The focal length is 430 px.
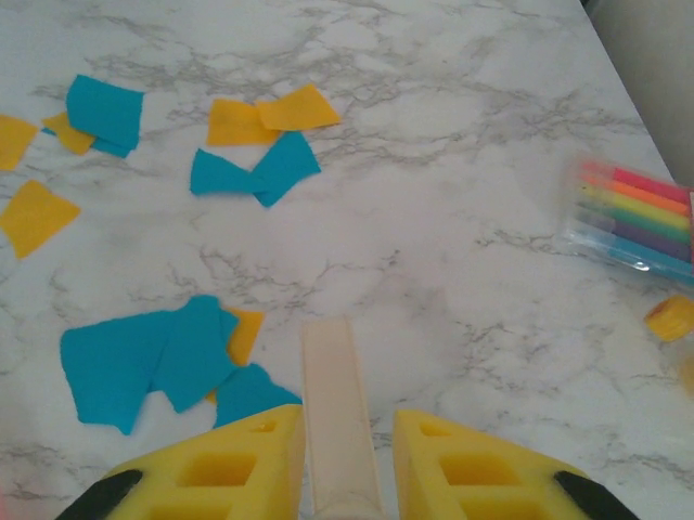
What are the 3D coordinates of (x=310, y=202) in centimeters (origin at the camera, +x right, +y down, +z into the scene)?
(-2.8, -4.9, 33.8)

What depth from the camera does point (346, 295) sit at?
0.308m

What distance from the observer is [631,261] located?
32.3 cm

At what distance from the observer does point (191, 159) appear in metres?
0.345

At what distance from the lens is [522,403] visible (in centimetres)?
28.8

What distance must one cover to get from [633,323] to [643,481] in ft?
0.357

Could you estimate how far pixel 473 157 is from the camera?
372 millimetres

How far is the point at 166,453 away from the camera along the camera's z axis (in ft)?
0.226

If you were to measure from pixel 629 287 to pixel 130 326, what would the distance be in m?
0.370

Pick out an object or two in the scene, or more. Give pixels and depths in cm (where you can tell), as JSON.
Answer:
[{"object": "white grey-veined worktop", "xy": [455, 249], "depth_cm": 33.2}, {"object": "pale stick", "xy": [337, 391]}]

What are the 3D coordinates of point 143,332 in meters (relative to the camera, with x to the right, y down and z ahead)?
(-0.136, 0.046, 0.284)

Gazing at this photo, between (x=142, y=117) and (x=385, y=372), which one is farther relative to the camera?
(x=142, y=117)

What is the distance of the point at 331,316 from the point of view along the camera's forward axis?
0.987 feet

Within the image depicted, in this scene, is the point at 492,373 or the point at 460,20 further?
the point at 460,20

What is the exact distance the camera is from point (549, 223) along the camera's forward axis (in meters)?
0.350

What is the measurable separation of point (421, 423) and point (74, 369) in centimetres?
27.0

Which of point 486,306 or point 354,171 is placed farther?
point 354,171

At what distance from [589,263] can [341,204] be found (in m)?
0.203
